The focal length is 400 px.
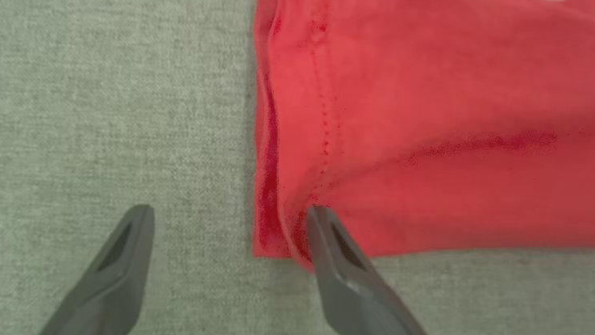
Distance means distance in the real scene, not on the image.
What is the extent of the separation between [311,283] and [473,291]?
53 millimetres

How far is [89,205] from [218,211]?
0.121 feet

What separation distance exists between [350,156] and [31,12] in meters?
0.11

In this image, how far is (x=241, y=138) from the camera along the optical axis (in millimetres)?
120

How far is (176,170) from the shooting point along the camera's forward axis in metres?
0.11

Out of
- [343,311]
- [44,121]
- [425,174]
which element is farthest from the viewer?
[425,174]

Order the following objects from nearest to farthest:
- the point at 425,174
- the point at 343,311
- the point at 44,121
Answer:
the point at 343,311 < the point at 44,121 < the point at 425,174

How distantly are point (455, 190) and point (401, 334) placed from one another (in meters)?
0.07

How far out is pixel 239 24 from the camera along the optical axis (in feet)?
0.43

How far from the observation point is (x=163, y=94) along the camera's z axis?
11.7 cm

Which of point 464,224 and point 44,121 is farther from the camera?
point 464,224

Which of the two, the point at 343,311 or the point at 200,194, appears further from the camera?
the point at 200,194

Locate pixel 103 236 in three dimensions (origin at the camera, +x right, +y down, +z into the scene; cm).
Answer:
(-5.3, 1.9, 10.0)

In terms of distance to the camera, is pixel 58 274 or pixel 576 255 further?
pixel 576 255

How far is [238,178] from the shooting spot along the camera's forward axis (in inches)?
4.57

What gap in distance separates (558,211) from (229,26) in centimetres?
12.4

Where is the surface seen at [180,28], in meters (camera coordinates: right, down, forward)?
(-0.037, -0.045, 0.126)

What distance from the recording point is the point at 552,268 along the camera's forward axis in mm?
141

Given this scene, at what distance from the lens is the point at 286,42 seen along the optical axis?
12.2cm

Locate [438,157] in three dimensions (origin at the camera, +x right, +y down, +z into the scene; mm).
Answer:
(43, -3, 134)

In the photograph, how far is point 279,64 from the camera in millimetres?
120

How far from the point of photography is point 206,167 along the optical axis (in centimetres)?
11.4

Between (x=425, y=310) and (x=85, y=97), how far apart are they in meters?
0.12
